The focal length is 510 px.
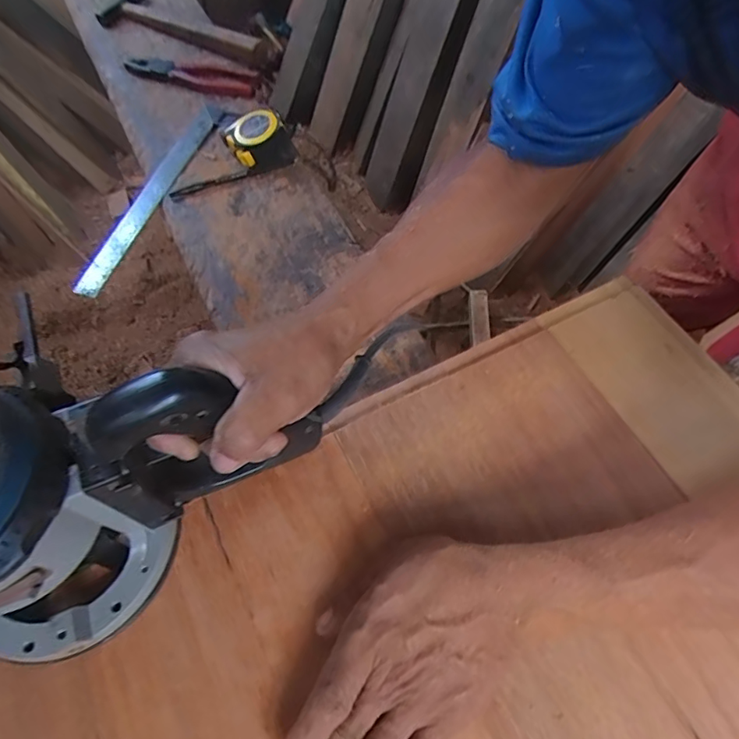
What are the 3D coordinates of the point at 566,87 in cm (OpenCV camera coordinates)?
(12.1, -17.3, 31.3)

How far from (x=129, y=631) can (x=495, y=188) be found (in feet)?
1.31

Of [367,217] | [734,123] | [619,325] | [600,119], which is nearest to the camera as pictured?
[600,119]

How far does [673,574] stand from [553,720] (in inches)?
4.72

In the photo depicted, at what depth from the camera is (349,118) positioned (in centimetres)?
140.3

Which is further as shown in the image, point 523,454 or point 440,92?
point 440,92

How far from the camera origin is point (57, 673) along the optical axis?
32.6 centimetres

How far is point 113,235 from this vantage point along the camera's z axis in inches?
22.50

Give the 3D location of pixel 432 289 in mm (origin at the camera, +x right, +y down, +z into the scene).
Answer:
(47, -59, 377)

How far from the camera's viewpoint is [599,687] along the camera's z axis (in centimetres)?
31.7

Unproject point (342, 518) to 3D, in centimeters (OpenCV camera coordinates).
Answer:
(-2.0, 10.9, 37.2)

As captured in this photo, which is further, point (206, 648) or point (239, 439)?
point (206, 648)

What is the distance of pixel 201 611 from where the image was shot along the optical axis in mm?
345

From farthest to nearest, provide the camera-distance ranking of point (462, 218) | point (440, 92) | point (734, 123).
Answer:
point (440, 92), point (734, 123), point (462, 218)

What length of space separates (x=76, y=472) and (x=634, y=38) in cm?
37.9

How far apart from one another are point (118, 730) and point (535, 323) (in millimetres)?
426

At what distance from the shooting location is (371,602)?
30.9 cm

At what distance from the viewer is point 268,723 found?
316 mm

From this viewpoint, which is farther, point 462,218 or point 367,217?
point 367,217

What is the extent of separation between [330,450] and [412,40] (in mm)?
1130

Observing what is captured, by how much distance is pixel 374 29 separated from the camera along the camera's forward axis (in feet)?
4.06

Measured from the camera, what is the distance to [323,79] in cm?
143.2

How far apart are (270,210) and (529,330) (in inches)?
12.90
